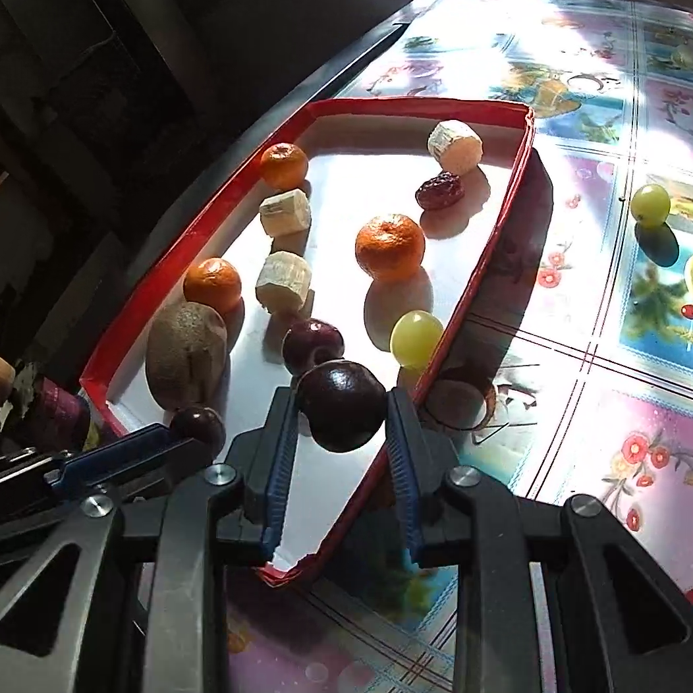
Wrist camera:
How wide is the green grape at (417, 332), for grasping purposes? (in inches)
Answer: 0.8
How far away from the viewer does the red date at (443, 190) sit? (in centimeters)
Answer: 22.1
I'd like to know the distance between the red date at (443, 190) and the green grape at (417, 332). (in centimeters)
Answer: 9.6
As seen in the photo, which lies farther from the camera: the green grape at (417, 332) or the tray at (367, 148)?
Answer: tray
